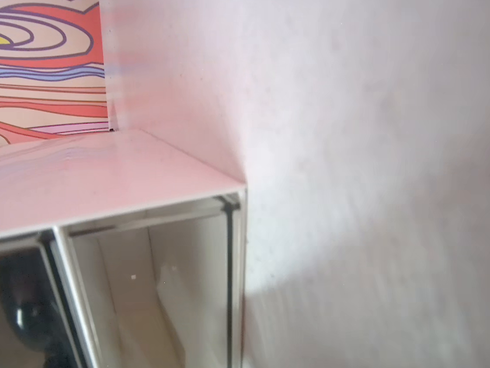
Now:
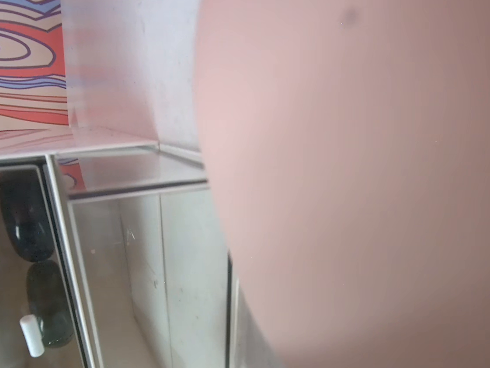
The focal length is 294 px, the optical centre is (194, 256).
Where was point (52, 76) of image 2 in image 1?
[90, 65]
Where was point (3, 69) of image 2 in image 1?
[39, 60]
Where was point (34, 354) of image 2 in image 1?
out of view
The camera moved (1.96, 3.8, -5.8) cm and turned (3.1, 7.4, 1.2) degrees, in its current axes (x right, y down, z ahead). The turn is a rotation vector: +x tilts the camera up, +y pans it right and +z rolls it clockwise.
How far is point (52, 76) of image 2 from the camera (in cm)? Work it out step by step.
Same point in image 1: (90, 65)
Lens distortion: small, but non-square pixels can throw off triangulation
Depth by eye: about 46.6 cm
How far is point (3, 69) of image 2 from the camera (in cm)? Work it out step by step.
Same point in image 1: (39, 60)
Lens distortion: small, but non-square pixels can throw off triangulation
Depth by eye: about 43.3 cm
